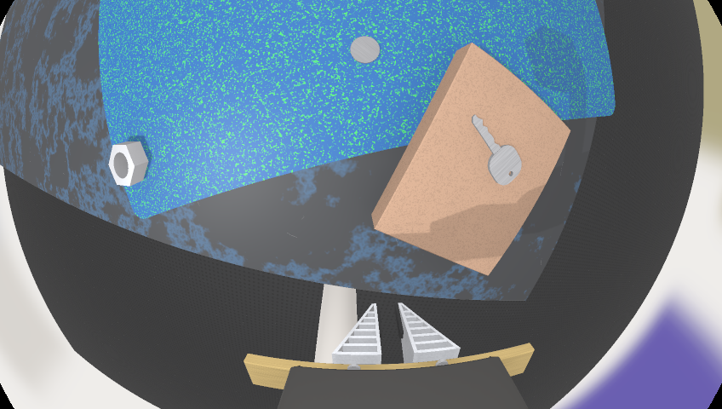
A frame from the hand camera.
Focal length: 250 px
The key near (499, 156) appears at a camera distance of 15.5 cm.
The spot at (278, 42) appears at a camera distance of 15.1 cm.
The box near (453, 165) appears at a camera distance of 16.0 cm.
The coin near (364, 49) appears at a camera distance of 15.5 cm.
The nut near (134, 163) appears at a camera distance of 15.5 cm.
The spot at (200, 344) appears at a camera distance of 134.2 cm.
